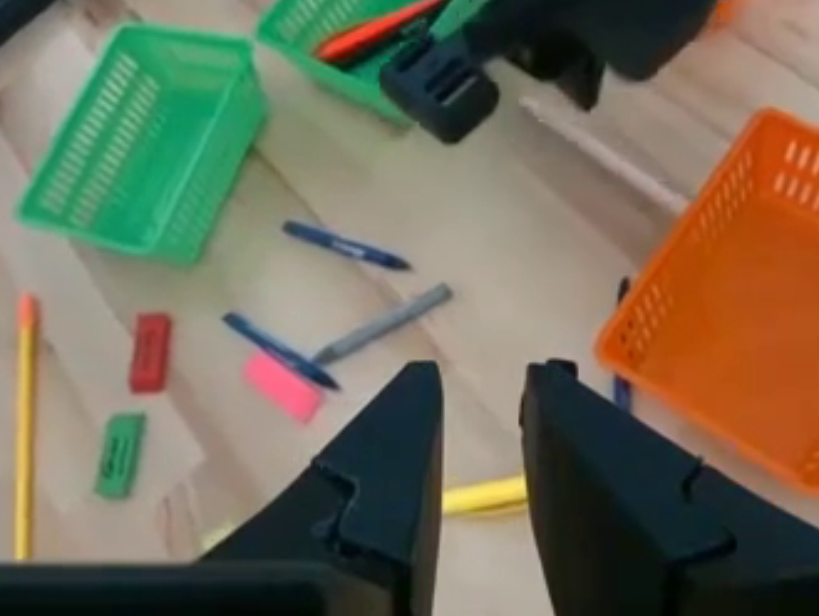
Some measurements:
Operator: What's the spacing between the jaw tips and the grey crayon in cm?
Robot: Roughly 35.0 cm
